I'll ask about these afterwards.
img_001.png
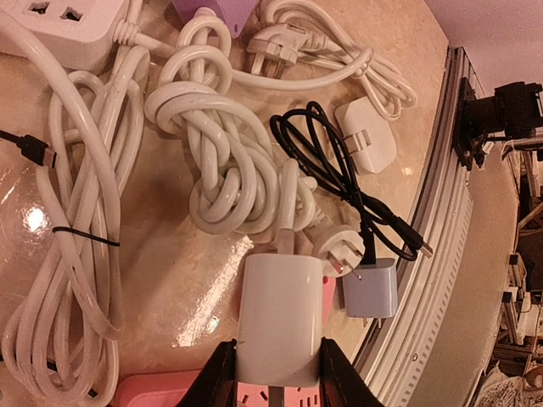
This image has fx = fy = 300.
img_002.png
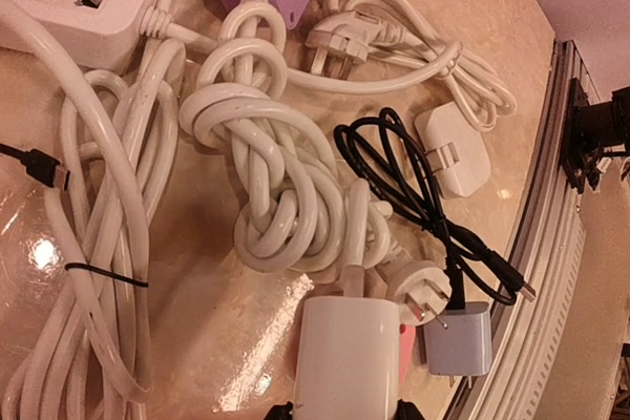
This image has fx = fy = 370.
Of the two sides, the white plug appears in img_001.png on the right.
